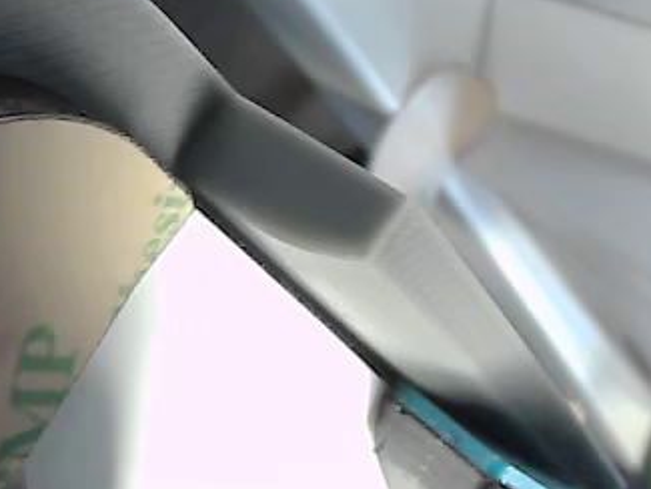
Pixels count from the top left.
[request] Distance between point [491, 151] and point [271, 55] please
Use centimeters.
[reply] ~6.3 centimeters
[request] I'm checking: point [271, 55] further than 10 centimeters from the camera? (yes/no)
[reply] yes
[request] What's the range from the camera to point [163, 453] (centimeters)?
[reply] ~12.9 centimeters
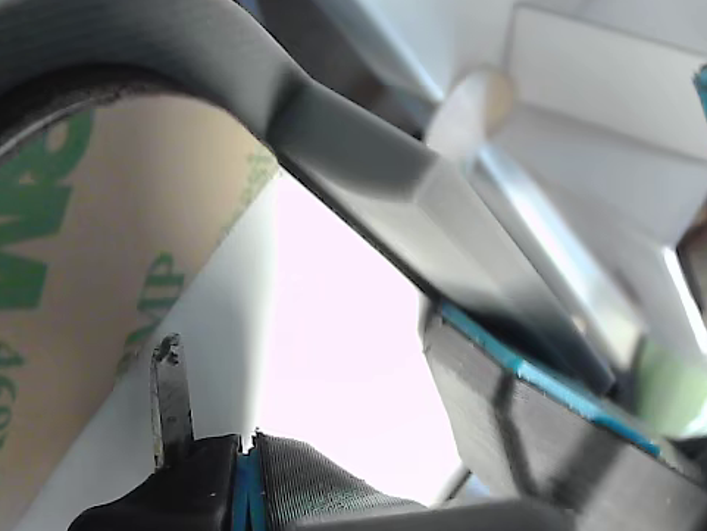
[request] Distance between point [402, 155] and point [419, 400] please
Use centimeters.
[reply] ~6.5 centimeters
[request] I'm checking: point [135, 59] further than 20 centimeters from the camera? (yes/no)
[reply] no
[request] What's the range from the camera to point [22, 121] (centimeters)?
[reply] ~8.6 centimeters
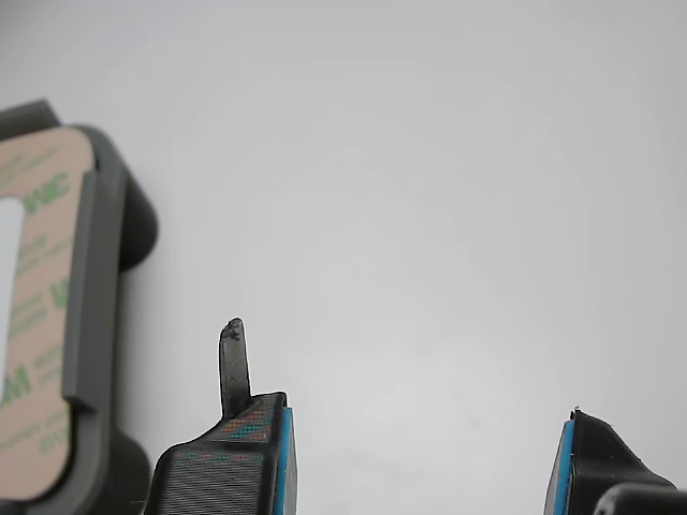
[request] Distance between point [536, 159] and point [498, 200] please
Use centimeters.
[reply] ~2.8 centimeters
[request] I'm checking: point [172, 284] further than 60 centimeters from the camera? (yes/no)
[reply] no
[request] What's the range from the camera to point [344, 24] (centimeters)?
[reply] ~37.5 centimeters
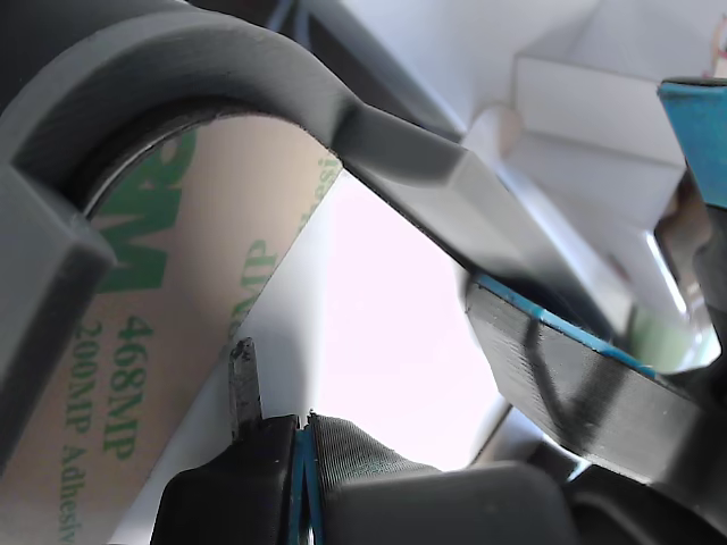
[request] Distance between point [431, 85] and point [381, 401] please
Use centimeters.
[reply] ~15.7 centimeters
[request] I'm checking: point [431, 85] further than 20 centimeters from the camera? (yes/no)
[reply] yes
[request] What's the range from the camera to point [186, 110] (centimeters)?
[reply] ~9.0 centimeters
